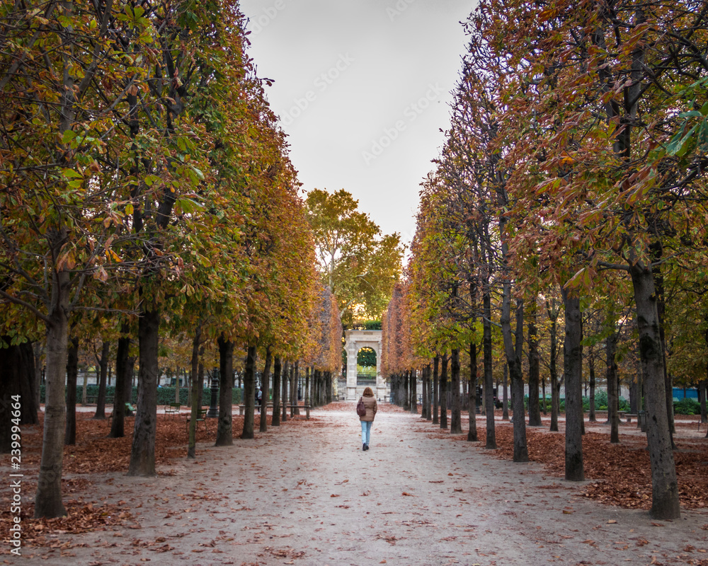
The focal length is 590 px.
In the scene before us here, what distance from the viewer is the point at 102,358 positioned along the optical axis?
31.3m

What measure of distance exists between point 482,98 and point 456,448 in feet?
35.4

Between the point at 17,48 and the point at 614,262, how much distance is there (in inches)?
356

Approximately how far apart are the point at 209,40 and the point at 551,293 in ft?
63.5

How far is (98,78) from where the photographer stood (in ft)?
28.1

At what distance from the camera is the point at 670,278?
12.3 meters

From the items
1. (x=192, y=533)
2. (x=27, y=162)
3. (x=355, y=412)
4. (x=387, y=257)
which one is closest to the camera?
(x=192, y=533)

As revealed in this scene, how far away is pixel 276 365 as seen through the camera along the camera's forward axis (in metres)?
27.0

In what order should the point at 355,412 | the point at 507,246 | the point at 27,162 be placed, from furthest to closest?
the point at 355,412 → the point at 507,246 → the point at 27,162

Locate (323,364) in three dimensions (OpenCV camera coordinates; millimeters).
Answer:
(-2338, 6354, 46094)

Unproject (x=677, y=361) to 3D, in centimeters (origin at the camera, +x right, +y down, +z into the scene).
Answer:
(1328, 321, 2438)

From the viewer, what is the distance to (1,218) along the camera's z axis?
745 cm

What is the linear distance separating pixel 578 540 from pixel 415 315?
64.7ft

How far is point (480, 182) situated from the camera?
703 inches

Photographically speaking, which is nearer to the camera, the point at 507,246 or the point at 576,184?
the point at 576,184

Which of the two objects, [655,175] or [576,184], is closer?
[655,175]

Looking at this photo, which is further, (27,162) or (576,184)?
(27,162)

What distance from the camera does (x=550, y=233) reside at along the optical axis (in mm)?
7121

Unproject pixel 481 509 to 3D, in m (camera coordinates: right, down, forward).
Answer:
(1.93, 3.44, 9.01)

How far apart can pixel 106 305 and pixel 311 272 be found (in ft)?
49.9

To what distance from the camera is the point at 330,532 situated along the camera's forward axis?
7391 millimetres

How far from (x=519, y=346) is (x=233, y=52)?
1059cm

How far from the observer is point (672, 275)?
12008mm
